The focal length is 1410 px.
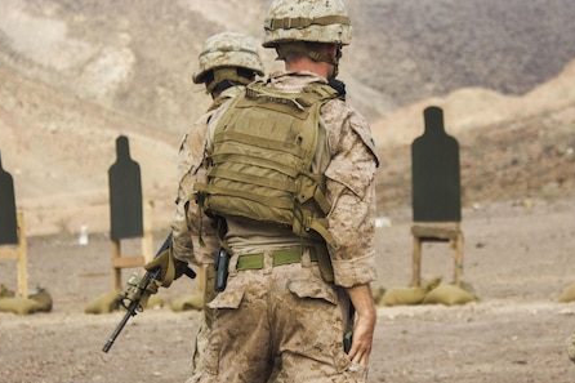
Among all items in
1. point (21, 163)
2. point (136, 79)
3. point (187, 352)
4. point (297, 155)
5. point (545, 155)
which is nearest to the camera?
point (297, 155)

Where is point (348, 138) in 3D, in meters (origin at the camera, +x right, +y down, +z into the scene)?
(0.21, -0.18, 4.85)

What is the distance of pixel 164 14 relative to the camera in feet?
242

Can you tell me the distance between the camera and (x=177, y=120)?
6433 cm

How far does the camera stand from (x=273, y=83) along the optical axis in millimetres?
4988

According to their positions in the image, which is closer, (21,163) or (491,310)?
(491,310)

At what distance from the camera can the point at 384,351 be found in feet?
39.4

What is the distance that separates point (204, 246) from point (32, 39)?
6690 centimetres

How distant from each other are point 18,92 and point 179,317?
126 feet

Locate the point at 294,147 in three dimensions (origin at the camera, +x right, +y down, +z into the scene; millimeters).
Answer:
(24, -148, 4768)

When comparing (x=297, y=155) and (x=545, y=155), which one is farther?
(x=545, y=155)

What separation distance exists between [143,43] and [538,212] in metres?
41.0

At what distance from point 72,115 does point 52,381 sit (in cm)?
4125

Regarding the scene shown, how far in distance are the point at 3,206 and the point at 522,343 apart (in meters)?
8.21

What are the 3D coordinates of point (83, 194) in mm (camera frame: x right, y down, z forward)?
(-6127, 75, 42827)

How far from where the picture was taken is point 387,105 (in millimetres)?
70871

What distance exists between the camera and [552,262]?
21272 millimetres

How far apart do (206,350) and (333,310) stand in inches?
19.3

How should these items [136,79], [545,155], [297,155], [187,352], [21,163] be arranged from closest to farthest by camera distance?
1. [297,155]
2. [187,352]
3. [545,155]
4. [21,163]
5. [136,79]

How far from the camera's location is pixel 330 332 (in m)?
4.80

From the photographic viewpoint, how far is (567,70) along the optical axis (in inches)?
2334

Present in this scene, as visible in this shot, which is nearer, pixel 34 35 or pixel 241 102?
pixel 241 102

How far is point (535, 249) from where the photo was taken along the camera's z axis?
2364cm
